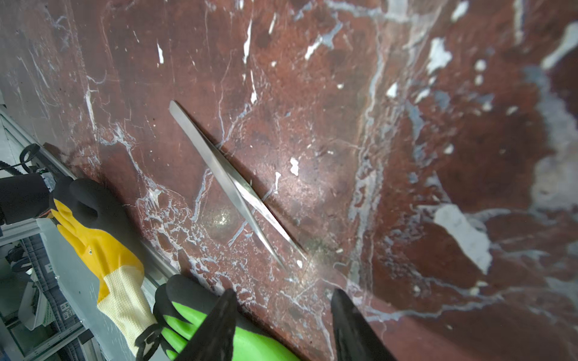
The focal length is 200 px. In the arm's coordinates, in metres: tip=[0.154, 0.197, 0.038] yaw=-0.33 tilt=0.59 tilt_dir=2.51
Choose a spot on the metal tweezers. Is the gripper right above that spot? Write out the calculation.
Metal tweezers: pixel (231, 184)
Going straight down, the gripper lands at: (306, 260)
Gap right in the picture ≈ -0.052 m
Gap up in the picture ≈ 0.035 m
Picture right, in the arm's axes = (cos(yaw), sin(yaw)) = (cos(-0.33), sin(-0.33)) = (0.946, -0.324)
Picture up, in the arm's axes = (-sin(yaw), cos(yaw)) = (0.324, 0.946)
Move = gap right · picture right + gap up · picture up = -0.052 · (0.946, -0.324) + 0.035 · (0.324, 0.946) = (-0.038, 0.050) m
Goal = tip + move = (0.154, 0.197) + (-0.038, 0.050) = (0.116, 0.247) m
Length of the move = √((-0.038)² + 0.050²) = 0.063 m
Lined up (within 0.02 m)? 0.063 ≥ 0.02, so no
